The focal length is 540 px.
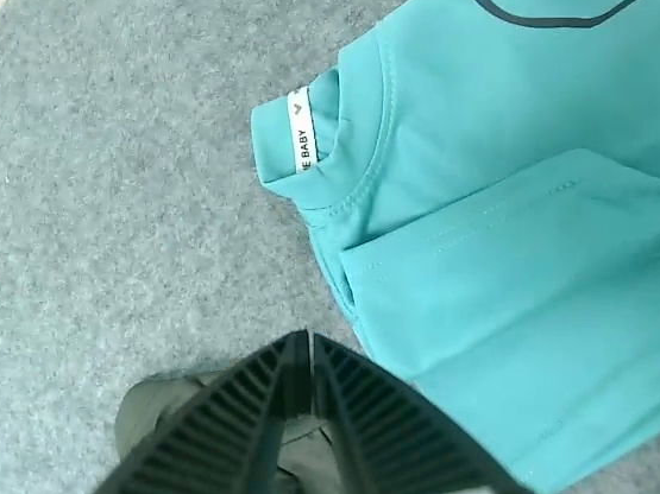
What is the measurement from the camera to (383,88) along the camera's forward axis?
25.3 centimetres

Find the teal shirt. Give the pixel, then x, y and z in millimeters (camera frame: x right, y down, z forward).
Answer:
[534,230], at (83, -7, 217)

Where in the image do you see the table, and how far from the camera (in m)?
(107, 146), 0.338 m

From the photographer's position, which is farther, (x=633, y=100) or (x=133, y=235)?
(x=133, y=235)

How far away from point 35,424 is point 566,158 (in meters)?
0.35

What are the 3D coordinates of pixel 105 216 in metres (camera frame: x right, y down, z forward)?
(-0.138, -0.019, 0.334)

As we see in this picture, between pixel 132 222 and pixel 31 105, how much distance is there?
0.432 ft

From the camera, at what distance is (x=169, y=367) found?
29.9 centimetres

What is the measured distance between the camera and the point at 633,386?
0.20 meters

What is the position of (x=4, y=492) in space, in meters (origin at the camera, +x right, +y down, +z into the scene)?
(-0.217, 0.163, 0.359)

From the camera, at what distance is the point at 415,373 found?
0.23 metres

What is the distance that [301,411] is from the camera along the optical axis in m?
0.12

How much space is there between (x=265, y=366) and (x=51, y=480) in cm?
29.7

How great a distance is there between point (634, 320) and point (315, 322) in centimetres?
13.6

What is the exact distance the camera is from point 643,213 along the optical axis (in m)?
0.20

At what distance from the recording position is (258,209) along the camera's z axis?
28.0 centimetres

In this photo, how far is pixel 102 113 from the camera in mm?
342

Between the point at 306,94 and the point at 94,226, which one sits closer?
the point at 306,94

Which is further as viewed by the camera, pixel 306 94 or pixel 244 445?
pixel 306 94
